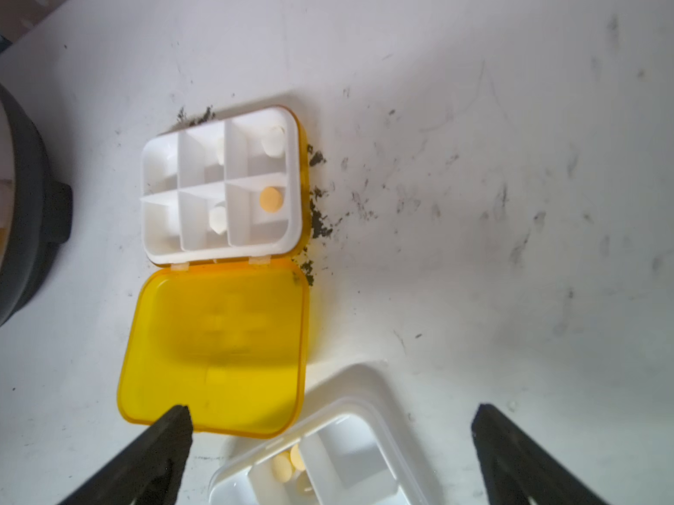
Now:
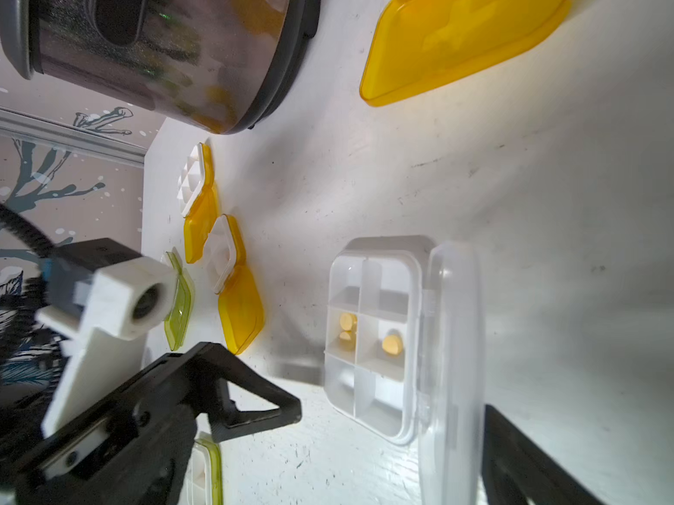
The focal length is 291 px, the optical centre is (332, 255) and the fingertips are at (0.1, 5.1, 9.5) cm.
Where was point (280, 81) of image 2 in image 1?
[15, 300]
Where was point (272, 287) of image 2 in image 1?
out of view
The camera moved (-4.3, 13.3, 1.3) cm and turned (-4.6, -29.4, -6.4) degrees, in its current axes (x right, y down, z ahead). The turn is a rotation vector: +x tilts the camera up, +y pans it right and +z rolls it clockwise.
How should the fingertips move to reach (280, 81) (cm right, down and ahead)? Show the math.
Same point in image 1: (15, 300)
Lens distortion: small, but non-square pixels can throw off triangulation
Depth by eye ≈ 24.5 cm
Right of the camera ≈ -4.4 cm
Down from the camera ≈ -13.6 cm
Offset = (right, down, depth) − fingertips = (-4.4, -13.6, 24.5) − (0.1, 5.1, 9.5) = (-4.5, -18.7, 15.0) cm
If I closed now, would that point be between the fingertips? no
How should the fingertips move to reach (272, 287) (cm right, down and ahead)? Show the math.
Same point in image 1: out of view, so can't triangulate
Depth by eye ≈ 27.2 cm
Right of the camera ≈ -5.6 cm
Down from the camera ≈ 2.8 cm
Offset = (right, down, depth) − fingertips = (-5.6, 2.8, 27.2) − (0.1, 5.1, 9.5) = (-5.7, -2.3, 17.7) cm
If I closed now, would that point be between the fingertips? no
